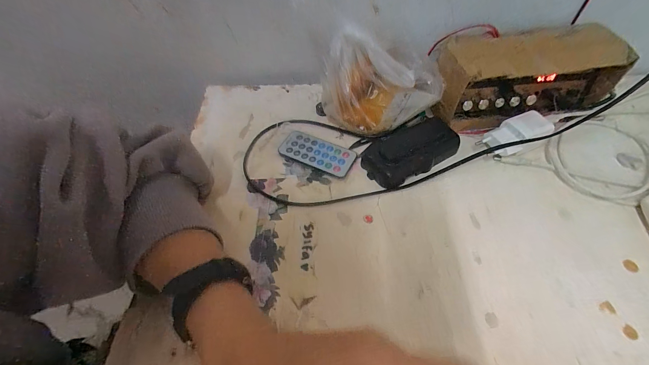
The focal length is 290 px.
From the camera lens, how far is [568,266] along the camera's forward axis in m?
0.242

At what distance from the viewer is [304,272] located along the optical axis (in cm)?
25.2

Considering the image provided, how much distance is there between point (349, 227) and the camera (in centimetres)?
27.4

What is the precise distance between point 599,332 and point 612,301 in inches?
1.12

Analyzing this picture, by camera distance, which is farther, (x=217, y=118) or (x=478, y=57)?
(x=217, y=118)

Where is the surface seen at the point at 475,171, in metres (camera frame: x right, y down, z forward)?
(0.156, -0.012, 0.300)

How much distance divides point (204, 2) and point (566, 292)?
1.422ft

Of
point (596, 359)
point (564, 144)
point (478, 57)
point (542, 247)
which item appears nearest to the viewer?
point (596, 359)

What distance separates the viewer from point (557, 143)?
0.310 m

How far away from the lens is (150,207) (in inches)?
8.90

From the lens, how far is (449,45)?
301mm

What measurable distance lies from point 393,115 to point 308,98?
0.399ft

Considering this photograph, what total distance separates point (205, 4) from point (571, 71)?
0.382 metres

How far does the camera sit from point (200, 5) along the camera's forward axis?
0.315 metres

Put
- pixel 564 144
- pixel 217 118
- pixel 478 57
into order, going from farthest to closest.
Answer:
pixel 217 118, pixel 564 144, pixel 478 57

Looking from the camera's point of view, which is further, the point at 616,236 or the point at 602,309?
the point at 616,236

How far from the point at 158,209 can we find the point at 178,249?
4.7cm

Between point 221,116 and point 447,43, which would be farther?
point 221,116

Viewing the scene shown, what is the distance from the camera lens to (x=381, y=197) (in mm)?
289

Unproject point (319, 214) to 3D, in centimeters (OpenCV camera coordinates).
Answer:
(-0.5, 3.1, 28.3)

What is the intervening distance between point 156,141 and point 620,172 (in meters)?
0.435

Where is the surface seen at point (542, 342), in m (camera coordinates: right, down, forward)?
(0.161, 0.118, 0.213)

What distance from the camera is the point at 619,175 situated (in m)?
0.287
